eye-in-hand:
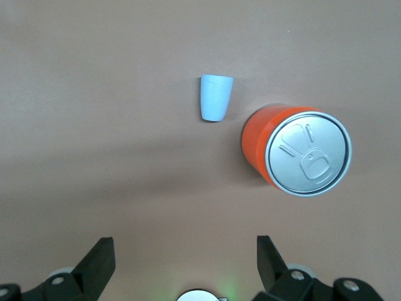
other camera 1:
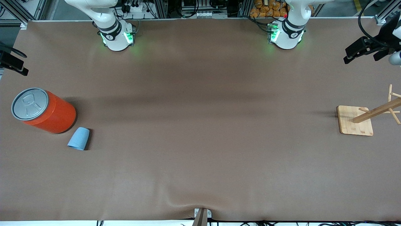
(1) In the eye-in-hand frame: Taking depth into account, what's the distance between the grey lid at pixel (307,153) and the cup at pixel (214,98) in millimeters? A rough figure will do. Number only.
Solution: 243
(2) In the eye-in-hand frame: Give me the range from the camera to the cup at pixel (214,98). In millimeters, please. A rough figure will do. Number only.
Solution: 574
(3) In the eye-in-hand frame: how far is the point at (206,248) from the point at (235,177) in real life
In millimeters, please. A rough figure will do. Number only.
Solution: 231
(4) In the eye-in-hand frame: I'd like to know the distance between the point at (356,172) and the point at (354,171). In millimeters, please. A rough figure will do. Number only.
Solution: 8
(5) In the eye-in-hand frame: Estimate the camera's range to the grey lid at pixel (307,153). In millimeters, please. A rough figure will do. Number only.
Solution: 451
